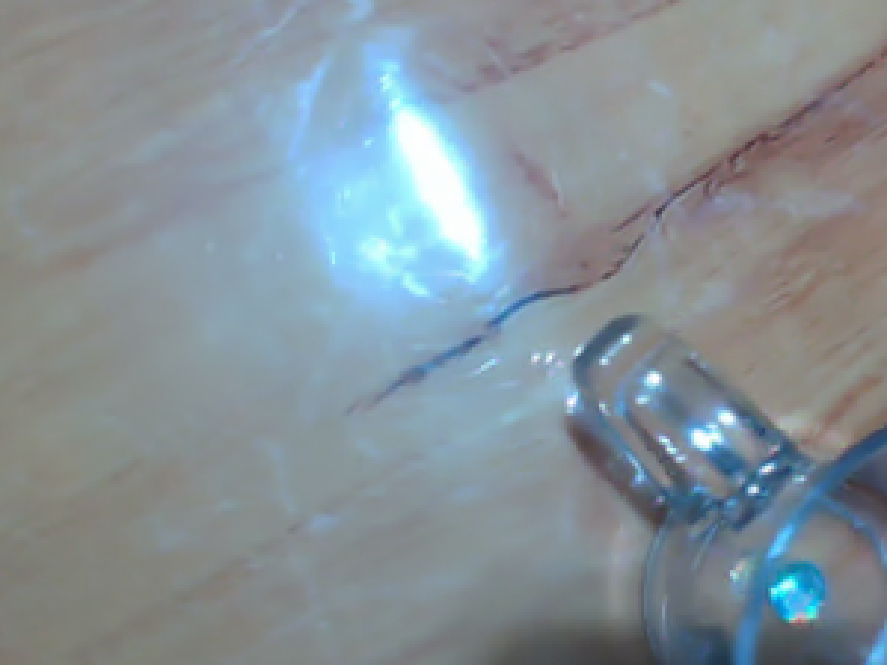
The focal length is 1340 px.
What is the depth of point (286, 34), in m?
0.329
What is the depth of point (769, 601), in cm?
32.0
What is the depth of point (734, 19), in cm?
34.0
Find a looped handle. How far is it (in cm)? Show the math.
Position in the image: (698, 452)
Opposite edges: (579, 352), (745, 500)
Apparent span = sqrt((745 - 579)**2 + (500 - 352)**2) = 222 px
Physical span ~ 5.5 cm
Depth = focal length * physical span / apparent span = 1340 * 5.5 / 222 = 33.2 cm
